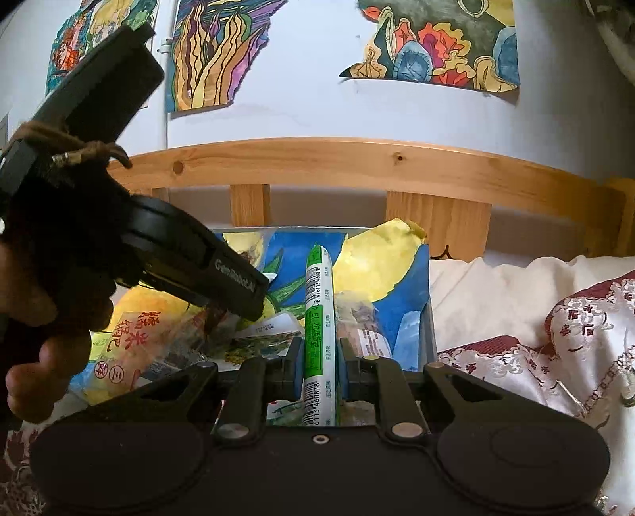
Q: Estimate the camera's range to the green sausage stick near (318, 302). Tell me briefly.
A: 15.6 cm.
Q: Length of the straight line joining the green sausage stick near (318, 302) and the spot at pixel (372, 183)? Tell me briefly.
A: Somewhere around 19.3 cm.
Q: What distance separates the spot at pixel (359, 188) from the camera? Tell me briefly.
A: 31.8 cm or so.
Q: Can you tell if the spot at pixel (372, 183) is closer to the camera than the spot at pixel (565, 379)?
A: No.
Q: Please report the distance between the lens and the spot at pixel (568, 362). Tell me briefly.
A: Roughly 14.0 cm from the viewpoint.
